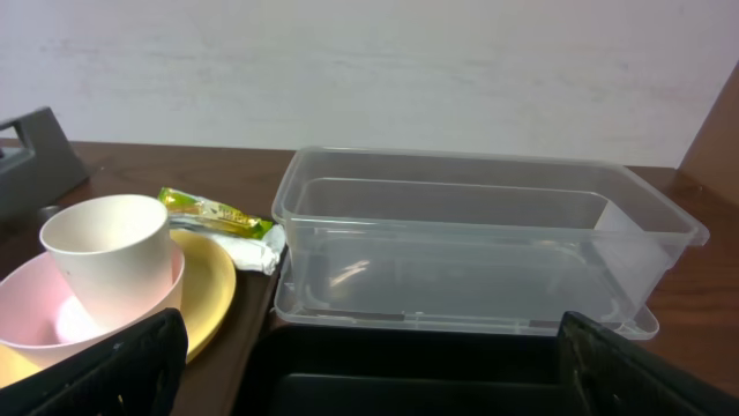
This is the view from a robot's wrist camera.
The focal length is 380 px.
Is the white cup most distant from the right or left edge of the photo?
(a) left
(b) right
b
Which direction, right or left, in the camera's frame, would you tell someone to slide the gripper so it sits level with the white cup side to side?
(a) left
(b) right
a
